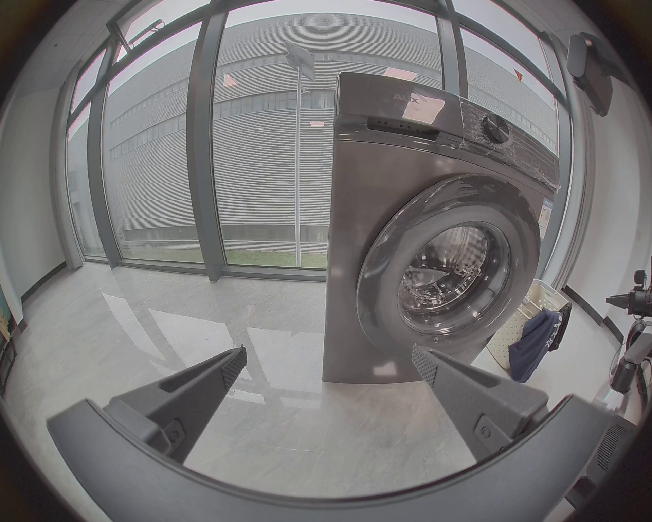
| distance from camera to the spot at pixel (280, 333) | 30.6 inches |
| the spot at pixel (362, 203) / the spot at pixel (258, 399) distance | 26.6 inches |
| depth to the spot at pixel (362, 203) | 11.3 inches |
